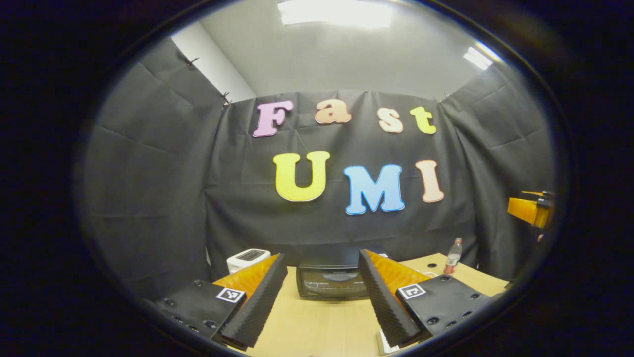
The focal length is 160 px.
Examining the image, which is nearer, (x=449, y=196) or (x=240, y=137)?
(x=449, y=196)

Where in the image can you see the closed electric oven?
(331, 282)

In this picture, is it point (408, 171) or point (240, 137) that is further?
point (240, 137)

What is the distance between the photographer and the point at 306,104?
45.16 inches

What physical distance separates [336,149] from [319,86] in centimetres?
181.2

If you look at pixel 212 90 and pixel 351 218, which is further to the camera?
pixel 212 90

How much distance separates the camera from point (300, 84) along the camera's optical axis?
79.94 inches

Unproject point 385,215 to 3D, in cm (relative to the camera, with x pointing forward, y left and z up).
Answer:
(87.2, -41.3, -24.0)

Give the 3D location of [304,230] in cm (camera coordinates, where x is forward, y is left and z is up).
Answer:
(89.0, 7.2, -33.4)

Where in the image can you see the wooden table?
[322,323]

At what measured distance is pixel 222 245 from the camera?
86.0 cm

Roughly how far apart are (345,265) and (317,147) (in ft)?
2.636

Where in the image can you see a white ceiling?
(347, 54)

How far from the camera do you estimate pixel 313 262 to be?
522 millimetres

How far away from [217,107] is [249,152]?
72.4 centimetres

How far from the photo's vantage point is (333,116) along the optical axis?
108.9 cm

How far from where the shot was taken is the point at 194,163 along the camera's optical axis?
0.827 meters

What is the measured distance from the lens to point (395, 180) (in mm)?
915

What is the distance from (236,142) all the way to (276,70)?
5.439 ft

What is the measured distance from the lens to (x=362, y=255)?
13.5cm

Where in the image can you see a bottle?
[452, 256]
